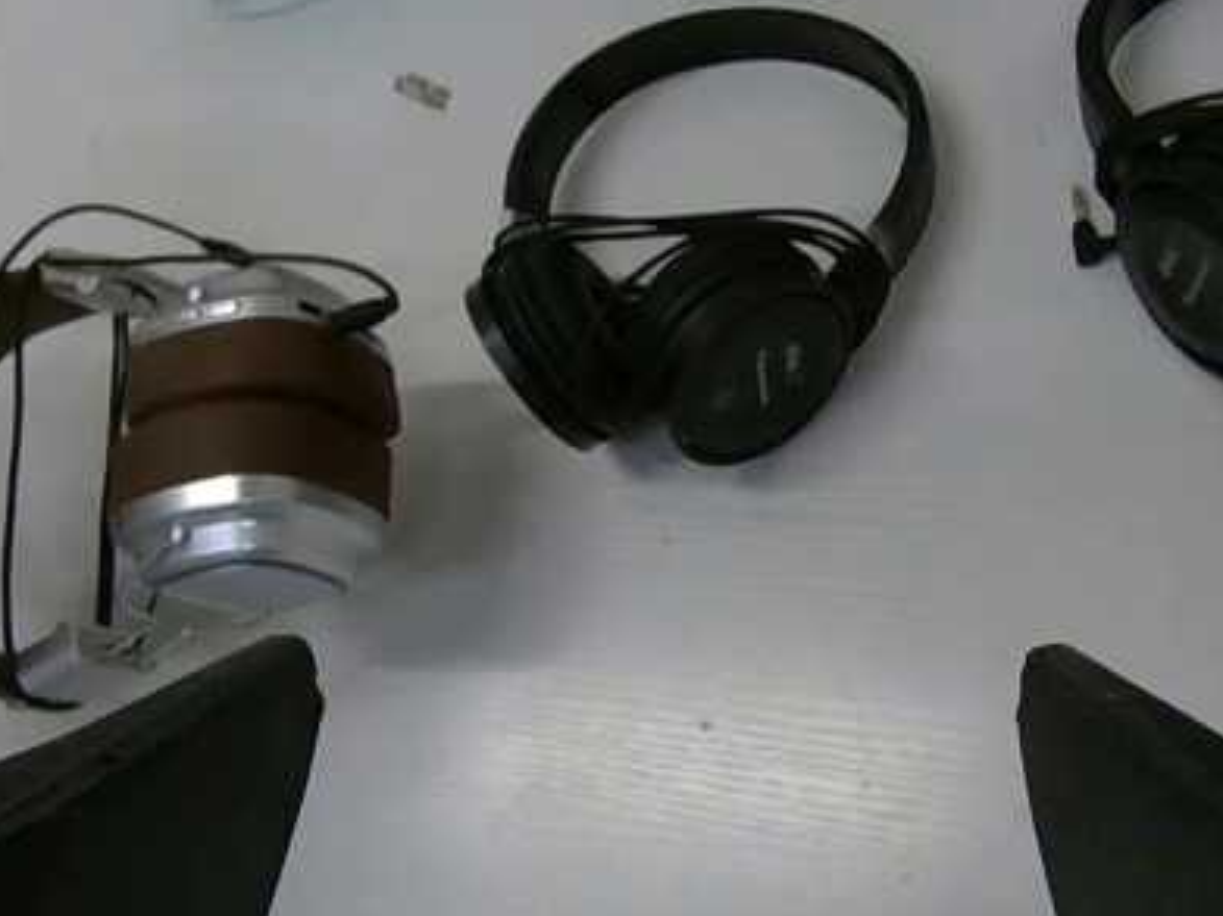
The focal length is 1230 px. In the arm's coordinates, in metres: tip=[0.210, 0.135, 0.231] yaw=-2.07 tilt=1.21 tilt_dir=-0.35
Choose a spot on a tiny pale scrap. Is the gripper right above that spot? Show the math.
Tiny pale scrap: pixel (420, 92)
Where the gripper would land: (972, 811)
Gap right in the picture ≈ -0.204 m
Gap up in the picture ≈ 0.289 m
Picture right, in the arm's axes = (cos(yaw), sin(yaw)) = (cos(-2.07), sin(-2.07)) = (-0.479, -0.878)
Picture up, in the arm's axes = (-sin(yaw), cos(yaw)) = (0.878, -0.479)
Move = gap right * picture right + gap up * picture up = -0.204 * (-0.479, -0.878) + 0.289 * (0.878, -0.479) = (0.351, 0.041) m
New position = tip + move = (0.210, 0.135) + (0.351, 0.041) = (0.561, 0.176) m
Length of the move = sqrt(0.351^2 + 0.041^2) = 0.353 m
Lined up (within 0.02 m)? 0.353 >= 0.02, so no
